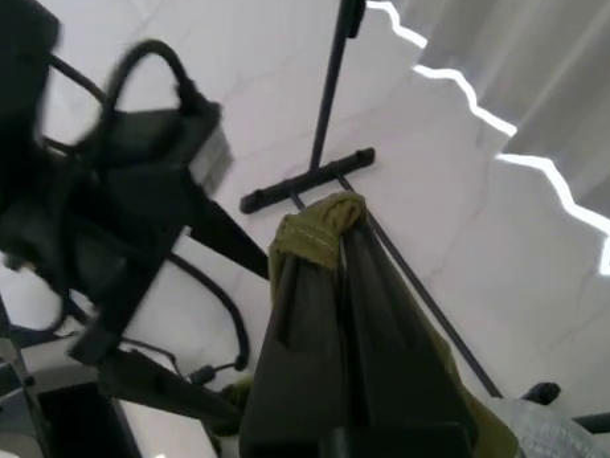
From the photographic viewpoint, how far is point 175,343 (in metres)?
0.912

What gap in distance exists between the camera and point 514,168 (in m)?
1.286

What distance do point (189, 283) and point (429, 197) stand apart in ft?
2.243

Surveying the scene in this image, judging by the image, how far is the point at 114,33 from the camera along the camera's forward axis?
134.6 cm

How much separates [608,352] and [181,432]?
1004 millimetres

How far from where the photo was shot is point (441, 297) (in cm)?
105.2

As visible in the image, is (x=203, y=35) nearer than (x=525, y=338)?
No

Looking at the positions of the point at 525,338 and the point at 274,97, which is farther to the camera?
the point at 274,97

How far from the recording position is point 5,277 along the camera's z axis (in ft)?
3.027

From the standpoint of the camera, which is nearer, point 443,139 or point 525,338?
point 525,338

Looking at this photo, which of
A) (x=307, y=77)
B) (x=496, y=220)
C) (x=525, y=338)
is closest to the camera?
(x=525, y=338)

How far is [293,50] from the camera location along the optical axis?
1427mm

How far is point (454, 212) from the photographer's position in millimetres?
1182

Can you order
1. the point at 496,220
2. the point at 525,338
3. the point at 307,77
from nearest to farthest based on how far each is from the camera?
the point at 525,338, the point at 496,220, the point at 307,77

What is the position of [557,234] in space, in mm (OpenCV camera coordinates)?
(698, 16, 1188)

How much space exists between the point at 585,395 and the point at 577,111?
70.2 cm

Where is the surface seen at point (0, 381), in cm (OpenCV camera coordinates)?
(-30.6, 15.4, 41.4)

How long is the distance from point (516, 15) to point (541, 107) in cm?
25.9

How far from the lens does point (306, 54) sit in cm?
142.7

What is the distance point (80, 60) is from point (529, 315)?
1455 millimetres

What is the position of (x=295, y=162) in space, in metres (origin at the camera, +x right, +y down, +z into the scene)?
(-0.027, -0.188, 1.204)

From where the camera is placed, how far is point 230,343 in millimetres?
929

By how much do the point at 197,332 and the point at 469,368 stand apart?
0.613 meters
